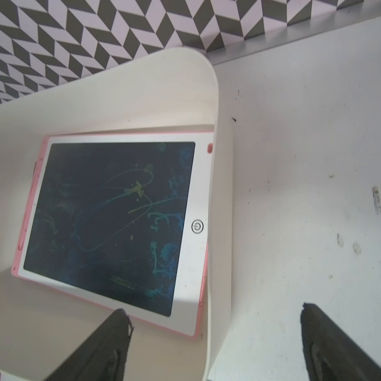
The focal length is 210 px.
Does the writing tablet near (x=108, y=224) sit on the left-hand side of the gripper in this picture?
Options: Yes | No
Yes
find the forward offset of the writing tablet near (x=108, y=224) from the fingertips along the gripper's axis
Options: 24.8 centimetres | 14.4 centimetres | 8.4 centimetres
14.4 centimetres
